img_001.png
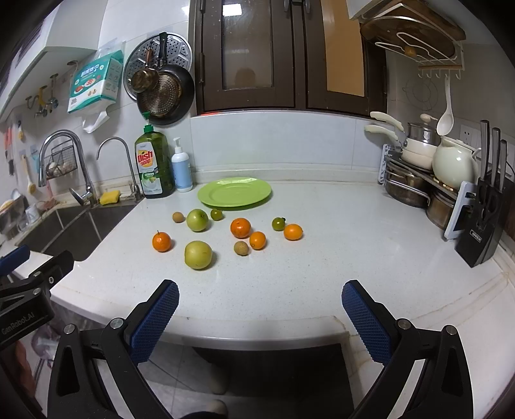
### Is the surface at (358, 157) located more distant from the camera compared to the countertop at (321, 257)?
Yep.

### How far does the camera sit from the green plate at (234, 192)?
24.0 inches.

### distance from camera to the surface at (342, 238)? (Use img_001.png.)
15.7 inches.

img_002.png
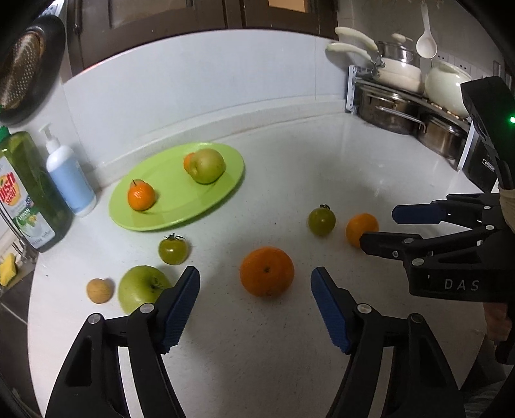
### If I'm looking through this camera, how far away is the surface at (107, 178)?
12.6 inches.

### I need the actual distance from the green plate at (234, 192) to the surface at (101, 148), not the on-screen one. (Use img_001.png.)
25.9 inches.

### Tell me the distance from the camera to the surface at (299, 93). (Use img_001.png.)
23.9 inches.

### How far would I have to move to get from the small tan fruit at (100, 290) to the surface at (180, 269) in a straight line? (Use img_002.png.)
3.7 inches.

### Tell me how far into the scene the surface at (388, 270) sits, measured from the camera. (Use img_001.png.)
12.1 inches.

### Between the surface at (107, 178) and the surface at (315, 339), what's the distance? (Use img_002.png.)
17.3 inches.

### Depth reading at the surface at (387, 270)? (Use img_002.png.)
6.3 inches.

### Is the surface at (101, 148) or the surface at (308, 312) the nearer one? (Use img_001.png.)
The surface at (308, 312).

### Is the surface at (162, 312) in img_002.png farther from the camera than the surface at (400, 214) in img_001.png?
Nope.

